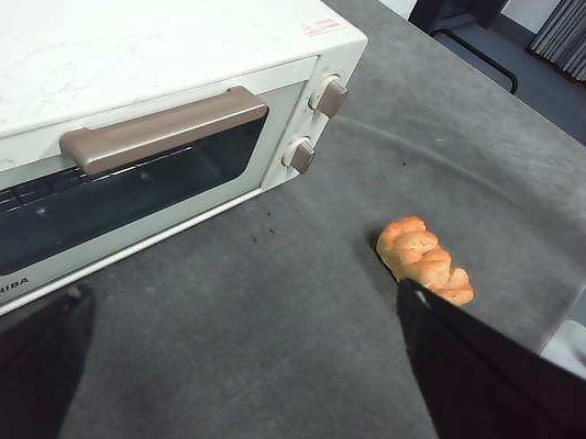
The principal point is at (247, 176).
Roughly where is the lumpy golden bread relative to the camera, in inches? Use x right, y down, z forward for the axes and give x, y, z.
(6.4, 2.9, 19.8)
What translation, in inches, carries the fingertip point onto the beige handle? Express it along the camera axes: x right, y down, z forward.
(-3.0, -1.8, 5.8)
